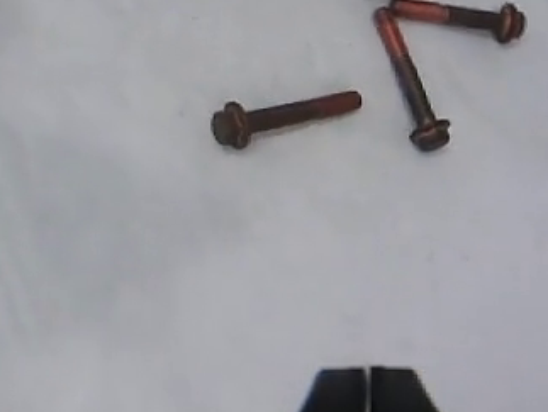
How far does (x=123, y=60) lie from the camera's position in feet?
1.158

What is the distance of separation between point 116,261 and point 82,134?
0.052 m

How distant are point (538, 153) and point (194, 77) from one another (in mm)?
178

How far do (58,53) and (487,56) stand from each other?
0.686 ft

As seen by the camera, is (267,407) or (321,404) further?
(267,407)

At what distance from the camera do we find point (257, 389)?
0.332m

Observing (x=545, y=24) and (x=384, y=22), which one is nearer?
(x=384, y=22)

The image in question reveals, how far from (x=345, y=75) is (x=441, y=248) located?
9.2 centimetres

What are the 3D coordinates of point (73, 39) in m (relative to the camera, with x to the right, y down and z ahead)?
(-0.080, -0.067, 0.349)

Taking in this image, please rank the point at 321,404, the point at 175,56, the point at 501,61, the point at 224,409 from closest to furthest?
the point at 321,404
the point at 224,409
the point at 175,56
the point at 501,61

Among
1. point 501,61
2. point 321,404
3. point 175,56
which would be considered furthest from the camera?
point 501,61

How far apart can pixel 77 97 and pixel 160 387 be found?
4.65 inches

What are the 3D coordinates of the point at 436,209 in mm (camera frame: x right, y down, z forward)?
(76, 2, 385)

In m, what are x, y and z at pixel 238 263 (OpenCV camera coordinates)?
(-0.014, 0.024, 0.344)

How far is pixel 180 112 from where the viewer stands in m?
0.355

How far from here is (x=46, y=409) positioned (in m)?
0.305

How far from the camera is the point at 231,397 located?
328 mm

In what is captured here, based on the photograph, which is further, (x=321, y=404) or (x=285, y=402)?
(x=285, y=402)

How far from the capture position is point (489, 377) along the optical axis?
36.9 cm

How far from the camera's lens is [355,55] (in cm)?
39.4

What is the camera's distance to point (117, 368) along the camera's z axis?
31.7cm

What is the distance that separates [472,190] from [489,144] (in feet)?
0.091

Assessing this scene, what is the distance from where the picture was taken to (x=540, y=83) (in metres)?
0.428
